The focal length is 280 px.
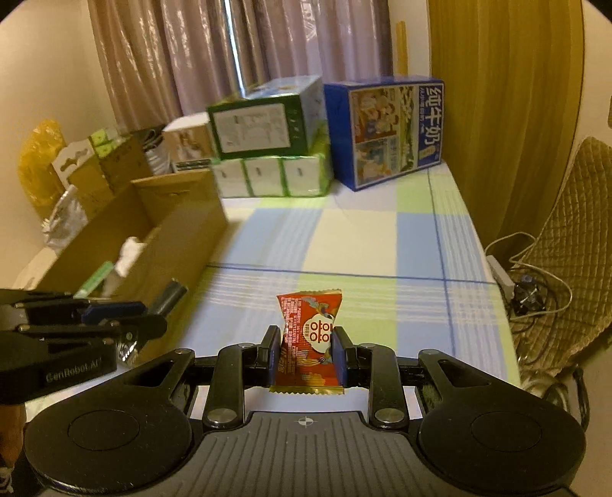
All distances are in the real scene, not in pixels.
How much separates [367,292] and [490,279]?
0.671 feet

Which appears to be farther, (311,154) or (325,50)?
(325,50)

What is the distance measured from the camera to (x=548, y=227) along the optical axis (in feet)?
2.087

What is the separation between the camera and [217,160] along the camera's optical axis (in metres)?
0.618

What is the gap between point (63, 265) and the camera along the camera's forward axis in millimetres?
358

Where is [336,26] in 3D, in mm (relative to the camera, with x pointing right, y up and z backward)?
(156, 1205, -1071)

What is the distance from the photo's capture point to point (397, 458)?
0.044 meters

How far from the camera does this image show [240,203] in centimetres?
62.4

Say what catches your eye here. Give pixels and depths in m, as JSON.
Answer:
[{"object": "snack packet", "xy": [309, 340], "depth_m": 0.138}]

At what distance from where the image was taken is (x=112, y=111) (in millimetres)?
1498

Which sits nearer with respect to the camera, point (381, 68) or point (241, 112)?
point (241, 112)

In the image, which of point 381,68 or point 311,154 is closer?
point 311,154

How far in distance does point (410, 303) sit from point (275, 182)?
37.7 cm

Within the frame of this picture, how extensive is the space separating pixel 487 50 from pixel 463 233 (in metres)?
0.502

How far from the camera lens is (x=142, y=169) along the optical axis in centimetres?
133.1

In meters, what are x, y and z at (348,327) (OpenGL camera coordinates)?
(0.055, -0.083, -0.363)

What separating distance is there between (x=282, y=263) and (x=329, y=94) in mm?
351

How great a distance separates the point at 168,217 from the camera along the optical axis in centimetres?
36.7
